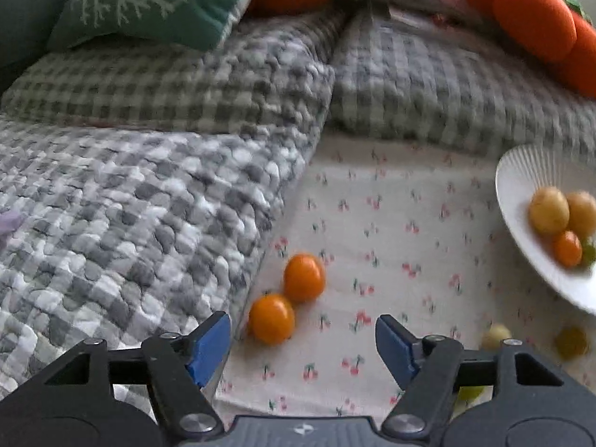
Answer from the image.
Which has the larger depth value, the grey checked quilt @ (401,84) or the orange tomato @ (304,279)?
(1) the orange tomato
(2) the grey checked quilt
2
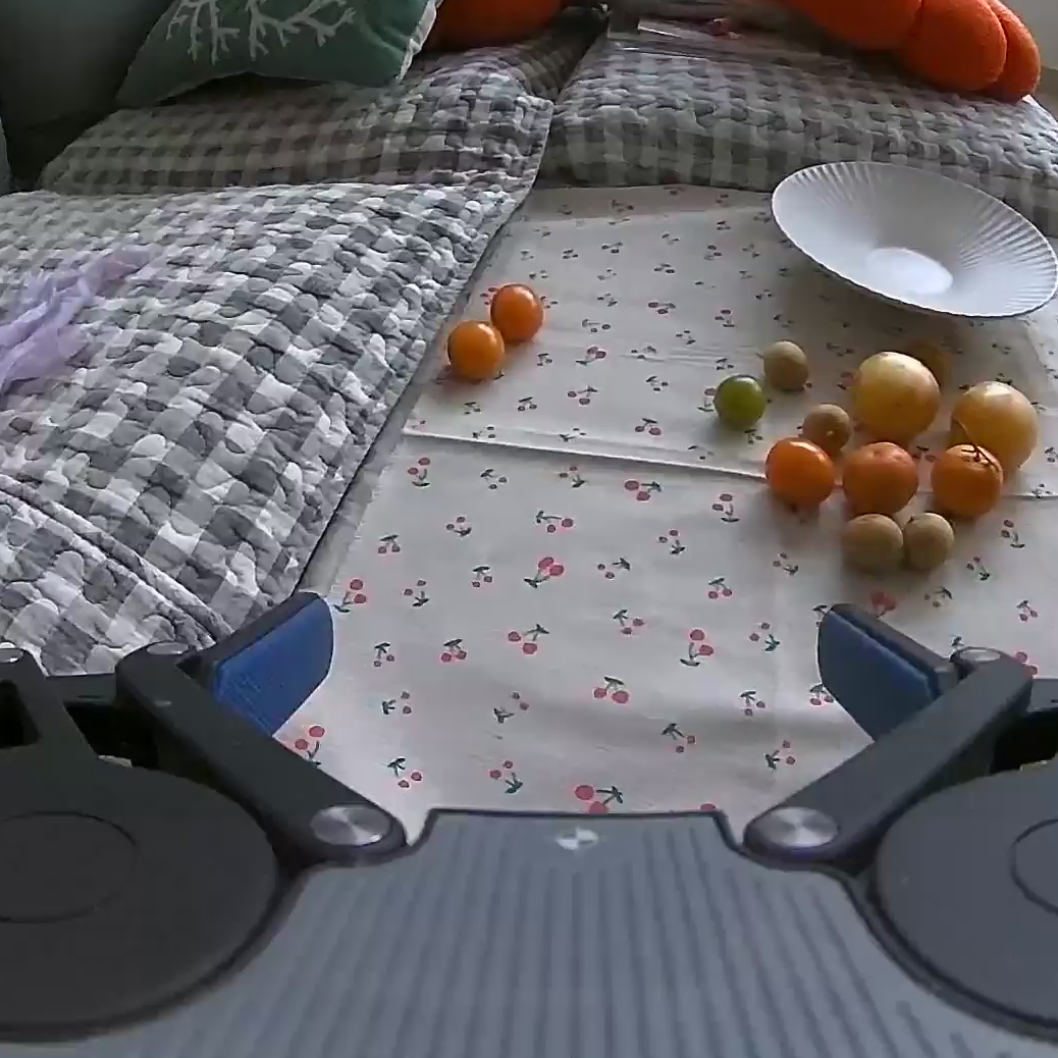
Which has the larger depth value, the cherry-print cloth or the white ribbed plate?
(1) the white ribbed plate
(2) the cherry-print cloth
1
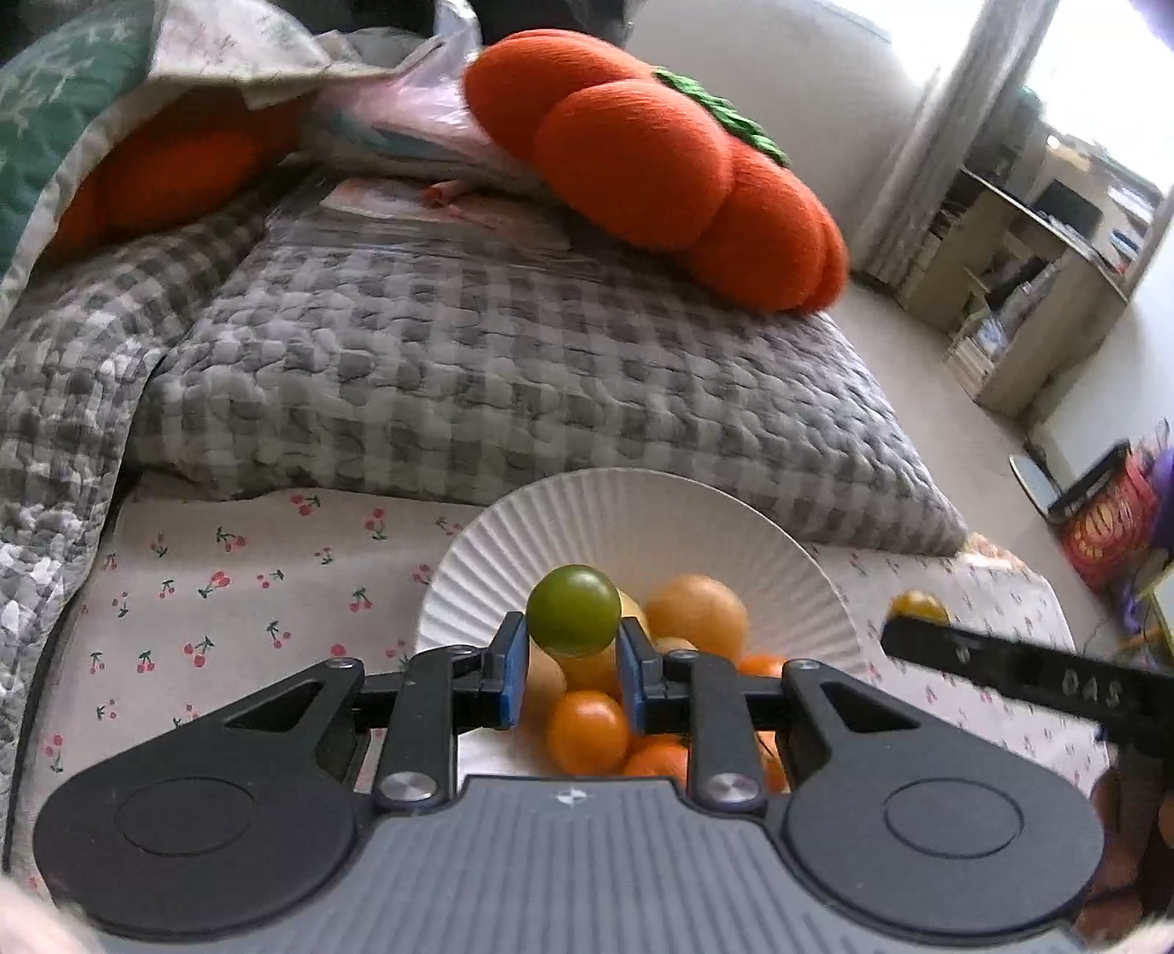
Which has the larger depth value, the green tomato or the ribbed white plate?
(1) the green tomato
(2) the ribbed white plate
2
